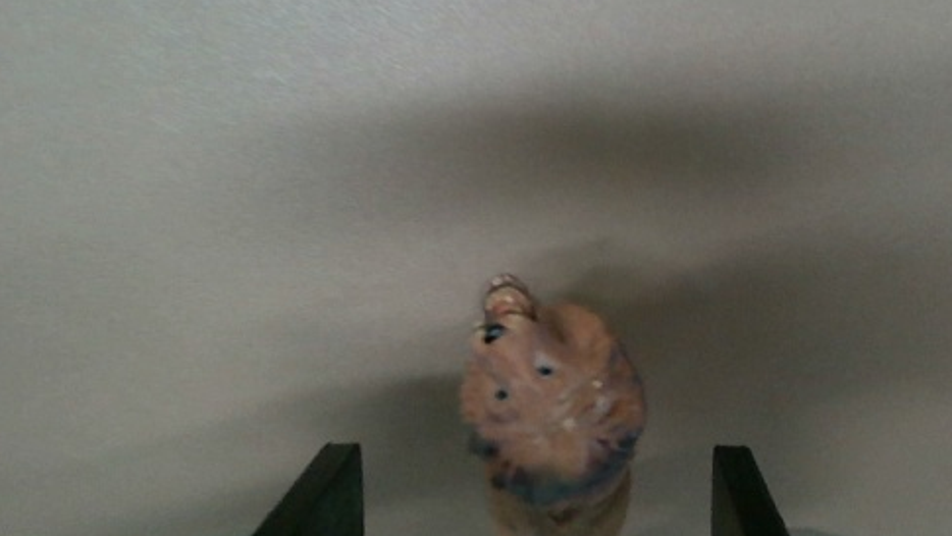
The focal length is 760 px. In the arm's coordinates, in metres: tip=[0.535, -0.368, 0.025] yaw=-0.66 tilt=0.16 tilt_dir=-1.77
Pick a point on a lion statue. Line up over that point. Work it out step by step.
Lion statue: at (550, 468)
Where the gripper would land: (537, 476)
Error right in the picture ≈ 0.002 m
Error up in the picture ≈ 0.025 m
Picture right, in the arm's axes = (cos(yaw), sin(yaw)) = (cos(-0.66), sin(-0.66)) = (0.790, -0.613)
Picture up, in the arm's axes = (-sin(yaw), cos(yaw)) = (0.613, 0.790)
Move = error right * picture right + error up * picture up = 0.002 * (0.790, -0.613) + 0.025 * (0.613, 0.790) = (0.017, 0.019) m
Goal = tip + move = (0.535, -0.368) + (0.017, 0.019) = (0.552, -0.349) m
Distance to move = sqrt(0.017^2 + 0.019^2) = 0.025 m
Already lined up (within 0.02 m)? 0.025 >= 0.02, so no
